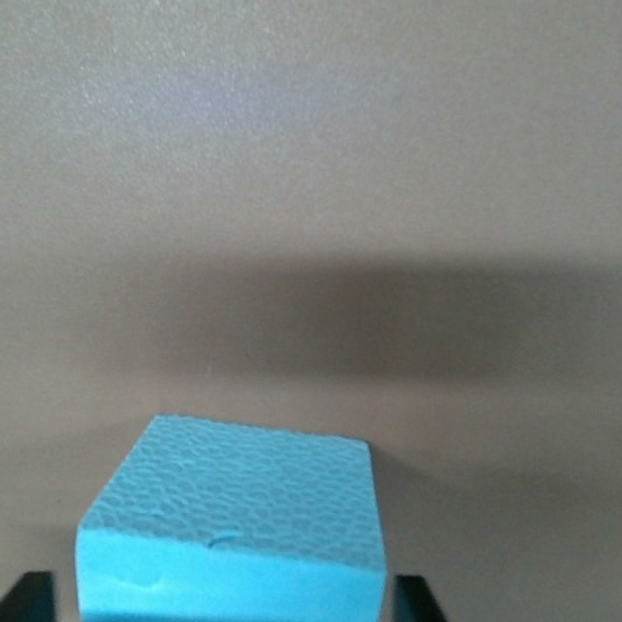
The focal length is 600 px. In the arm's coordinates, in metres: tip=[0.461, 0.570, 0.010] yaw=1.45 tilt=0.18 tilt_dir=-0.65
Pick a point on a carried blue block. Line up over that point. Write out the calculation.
Carried blue block: pixel (227, 594)
Going straight down, the gripper lands at: (230, 591)
Error right in the picture: about 0.006 m
Error up in the picture: about 0.027 m
Picture right, in the arm's axes = (cos(yaw), sin(yaw)) = (cos(1.45), sin(1.45)) = (0.121, 0.993)
Picture up, in the arm's axes = (-sin(yaw), cos(yaw)) = (-0.993, 0.121)
Move = error right * picture right + error up * picture up = 0.006 * (0.121, 0.993) + 0.027 * (-0.993, 0.121) = (-0.026, 0.009) m
Target = tip + move = (0.461, 0.570) + (-0.026, 0.009) = (0.435, 0.579) m
Length of the move = sqrt((-0.026)^2 + 0.009^2) = 0.028 m
Lined up before the move (within 0.02 m)? 0.028 >= 0.02, so no
